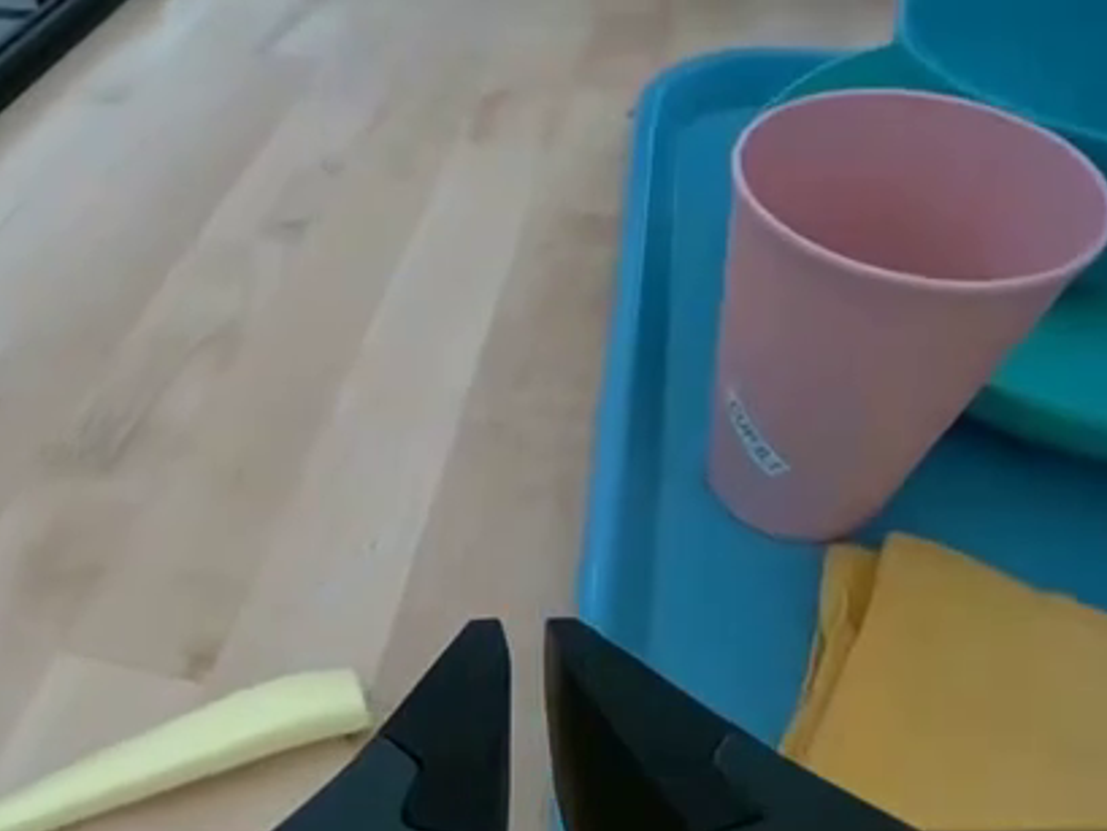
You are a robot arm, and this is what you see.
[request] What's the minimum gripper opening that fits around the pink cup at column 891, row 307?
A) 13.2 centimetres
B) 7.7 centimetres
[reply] B)
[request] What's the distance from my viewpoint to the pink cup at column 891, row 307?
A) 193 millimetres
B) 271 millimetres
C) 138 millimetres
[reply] A)
